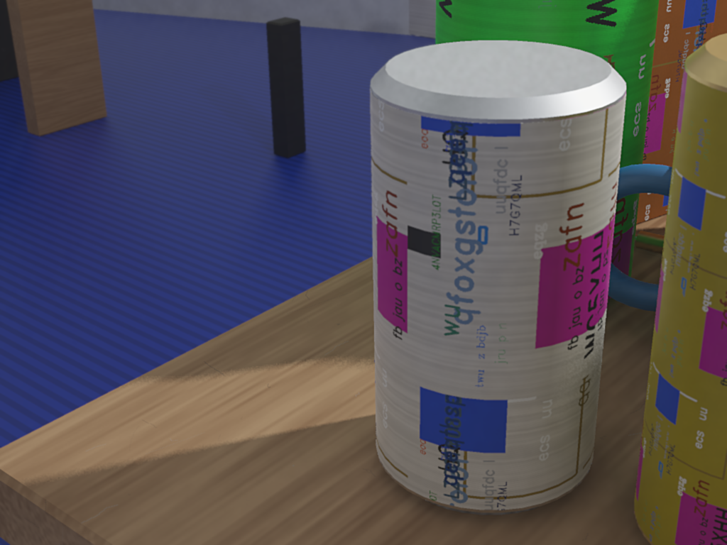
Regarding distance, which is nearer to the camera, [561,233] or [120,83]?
[561,233]

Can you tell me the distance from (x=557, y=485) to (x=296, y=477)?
3.06 inches

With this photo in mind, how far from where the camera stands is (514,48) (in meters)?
0.288

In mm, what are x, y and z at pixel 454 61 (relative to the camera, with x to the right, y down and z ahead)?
(24, -56, 277)

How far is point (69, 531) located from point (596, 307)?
161mm

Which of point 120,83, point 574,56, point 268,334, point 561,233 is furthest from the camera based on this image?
point 120,83

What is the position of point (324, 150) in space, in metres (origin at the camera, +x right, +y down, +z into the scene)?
(-0.099, -0.308, 2.632)

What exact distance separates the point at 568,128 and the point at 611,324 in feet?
0.547

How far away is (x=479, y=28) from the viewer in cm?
36.1

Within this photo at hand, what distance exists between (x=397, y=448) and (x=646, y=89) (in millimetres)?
169

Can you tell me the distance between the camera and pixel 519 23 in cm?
35.3

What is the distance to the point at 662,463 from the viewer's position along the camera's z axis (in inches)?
10.54

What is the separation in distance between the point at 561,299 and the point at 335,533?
0.300ft

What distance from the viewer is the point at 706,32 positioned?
464 millimetres

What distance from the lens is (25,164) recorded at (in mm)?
2574

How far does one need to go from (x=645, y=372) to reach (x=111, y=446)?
0.183 m

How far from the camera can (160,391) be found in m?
0.362

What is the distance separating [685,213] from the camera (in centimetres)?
24.1

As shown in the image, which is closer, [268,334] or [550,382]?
[550,382]

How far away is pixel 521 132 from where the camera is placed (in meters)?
0.245

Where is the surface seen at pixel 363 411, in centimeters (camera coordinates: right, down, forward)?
(0.0, 4.6, 34.8)

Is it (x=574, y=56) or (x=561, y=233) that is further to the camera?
(x=574, y=56)

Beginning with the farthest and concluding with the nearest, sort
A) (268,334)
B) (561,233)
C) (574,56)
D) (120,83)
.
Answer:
(120,83) → (268,334) → (574,56) → (561,233)
